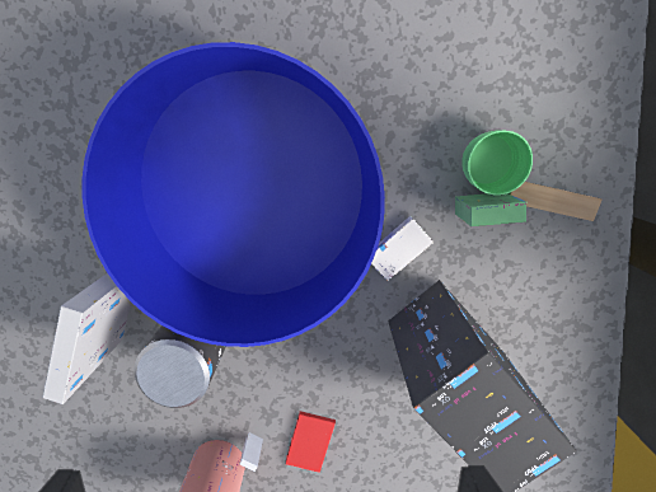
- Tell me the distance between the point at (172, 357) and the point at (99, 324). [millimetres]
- 80 mm
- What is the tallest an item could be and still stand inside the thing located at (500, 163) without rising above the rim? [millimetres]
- 42 mm
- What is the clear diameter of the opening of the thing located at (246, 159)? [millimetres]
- 251 mm
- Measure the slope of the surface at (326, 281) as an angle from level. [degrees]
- 84 deg
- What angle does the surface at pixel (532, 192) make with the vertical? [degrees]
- 90 deg
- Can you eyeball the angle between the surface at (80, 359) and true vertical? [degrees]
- 0 deg
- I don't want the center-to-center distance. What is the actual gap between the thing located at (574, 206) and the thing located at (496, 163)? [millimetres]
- 12 mm
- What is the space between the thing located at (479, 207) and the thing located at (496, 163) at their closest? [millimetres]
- 6 mm
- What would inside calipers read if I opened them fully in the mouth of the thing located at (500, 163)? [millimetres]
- 56 mm
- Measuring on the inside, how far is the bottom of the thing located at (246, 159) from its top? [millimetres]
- 114 mm
